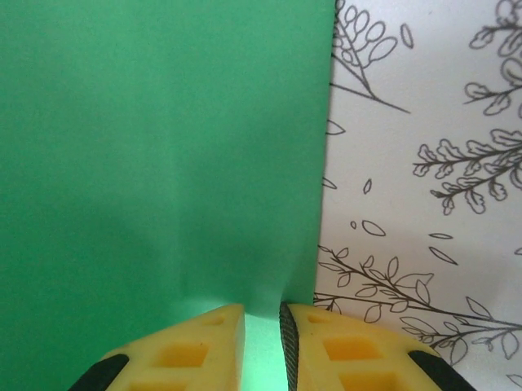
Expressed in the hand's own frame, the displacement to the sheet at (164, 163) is 29 mm to the left, 42 mm up and 15 mm forward.
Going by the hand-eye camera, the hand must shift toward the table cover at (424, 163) up.
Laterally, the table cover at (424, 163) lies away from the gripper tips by 28 mm to the right.
